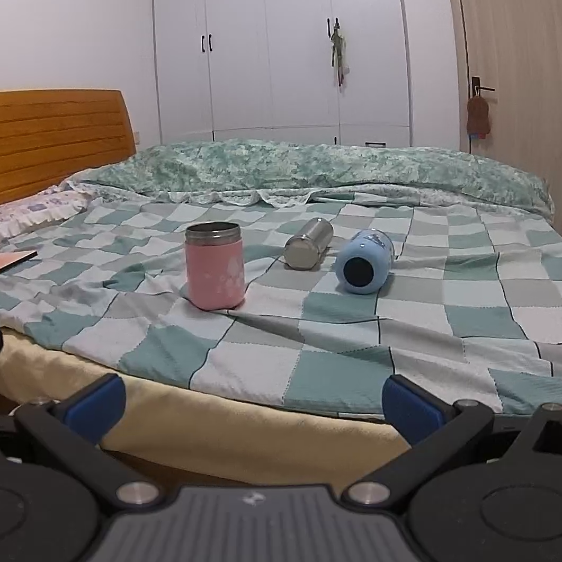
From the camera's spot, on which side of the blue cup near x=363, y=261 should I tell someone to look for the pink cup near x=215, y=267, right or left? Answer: left
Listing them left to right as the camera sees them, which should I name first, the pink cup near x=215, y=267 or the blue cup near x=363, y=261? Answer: the pink cup
